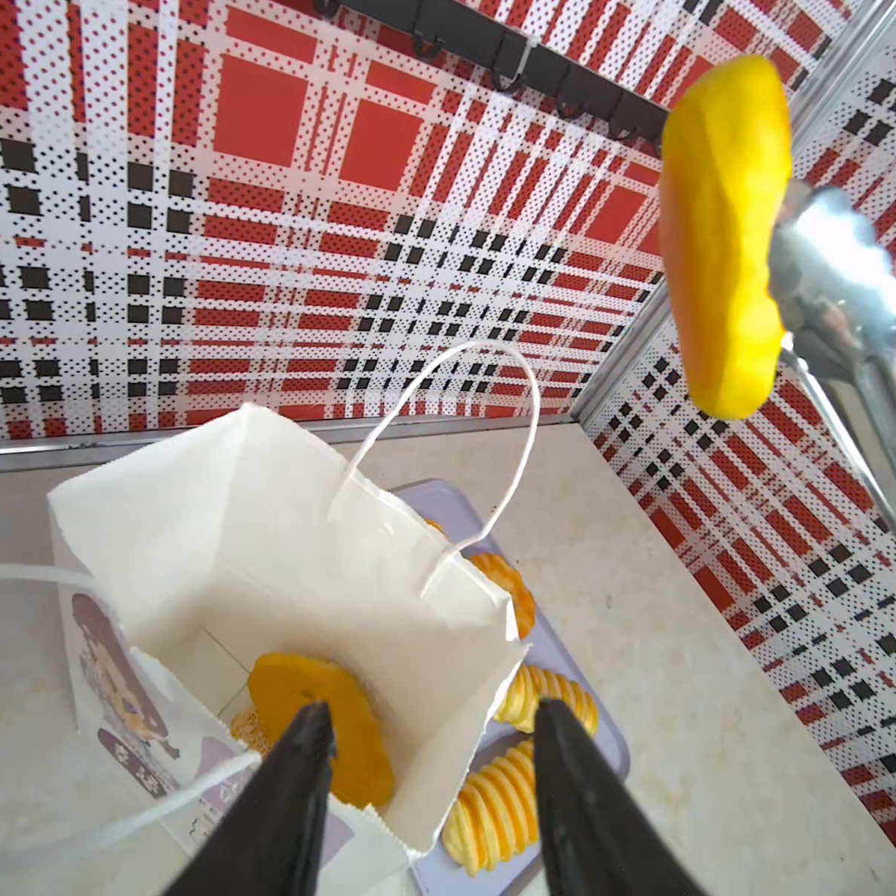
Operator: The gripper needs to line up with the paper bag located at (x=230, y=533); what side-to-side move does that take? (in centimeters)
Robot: Best guess: 14.9 cm left.
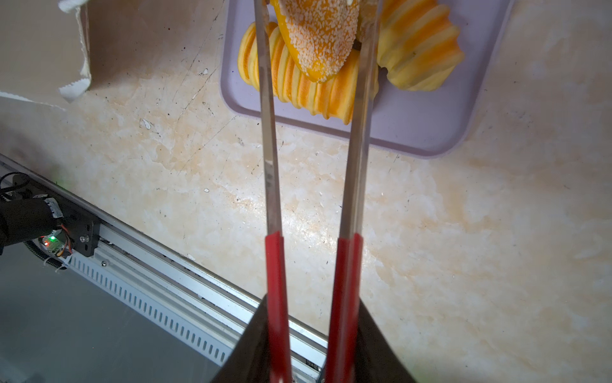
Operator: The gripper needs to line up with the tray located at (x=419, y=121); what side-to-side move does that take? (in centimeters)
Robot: Best guess: 11.1 cm right.
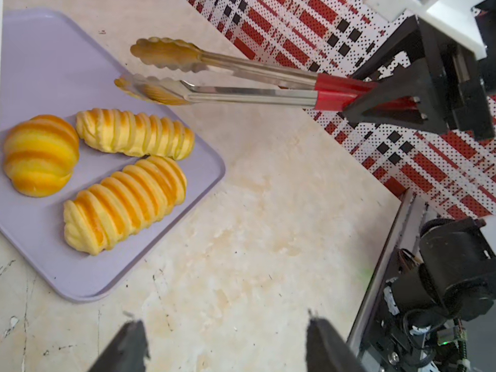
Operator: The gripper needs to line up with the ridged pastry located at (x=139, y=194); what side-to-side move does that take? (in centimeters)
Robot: Best guess: 8.5 cm left.
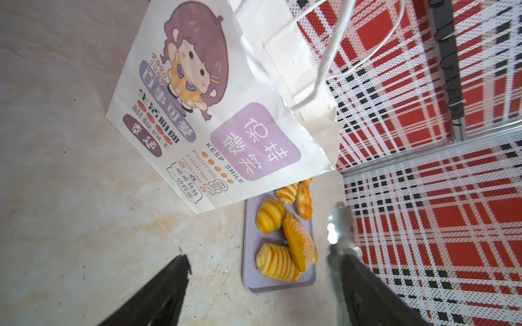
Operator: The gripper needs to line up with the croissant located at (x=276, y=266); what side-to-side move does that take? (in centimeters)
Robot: Best guess: 2.8 cm right.
